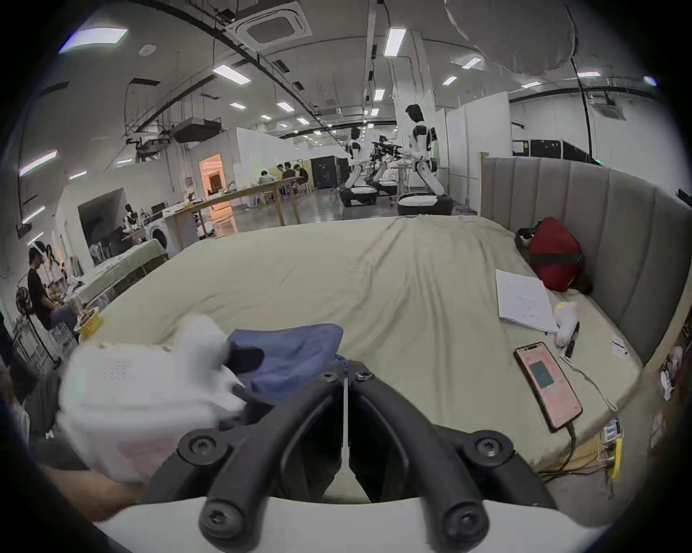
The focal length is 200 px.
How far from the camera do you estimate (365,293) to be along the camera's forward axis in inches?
18.78

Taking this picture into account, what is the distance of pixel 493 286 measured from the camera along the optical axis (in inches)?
16.63

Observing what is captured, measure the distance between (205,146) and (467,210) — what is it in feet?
27.68

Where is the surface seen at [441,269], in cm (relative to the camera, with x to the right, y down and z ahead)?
(26.3, -2.1, 52.6)

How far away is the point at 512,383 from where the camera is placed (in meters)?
0.21

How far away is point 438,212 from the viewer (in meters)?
2.24

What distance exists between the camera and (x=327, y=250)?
0.76 metres

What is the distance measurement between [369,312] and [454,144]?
387.1cm

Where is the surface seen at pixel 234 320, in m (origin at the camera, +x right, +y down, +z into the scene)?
(-0.266, 0.105, 0.434)

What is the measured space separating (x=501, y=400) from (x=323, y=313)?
36.7 cm

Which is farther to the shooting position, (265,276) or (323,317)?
(265,276)

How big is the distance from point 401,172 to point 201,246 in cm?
389.1

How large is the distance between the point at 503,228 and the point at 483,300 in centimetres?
60.9

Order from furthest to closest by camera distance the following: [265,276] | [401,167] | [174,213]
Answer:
[401,167] > [174,213] > [265,276]

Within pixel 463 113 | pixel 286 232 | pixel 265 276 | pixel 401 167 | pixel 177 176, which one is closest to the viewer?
pixel 265 276

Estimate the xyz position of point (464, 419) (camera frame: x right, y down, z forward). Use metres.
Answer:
(0.155, 0.186, 0.195)

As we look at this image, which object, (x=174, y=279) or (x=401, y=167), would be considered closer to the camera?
(x=174, y=279)

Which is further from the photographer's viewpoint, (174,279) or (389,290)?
(174,279)

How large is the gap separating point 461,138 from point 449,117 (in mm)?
604

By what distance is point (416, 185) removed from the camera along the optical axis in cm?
476.6

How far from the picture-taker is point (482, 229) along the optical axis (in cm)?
76.8

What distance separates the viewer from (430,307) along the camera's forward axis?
0.40 m

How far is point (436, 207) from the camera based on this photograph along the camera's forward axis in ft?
7.29
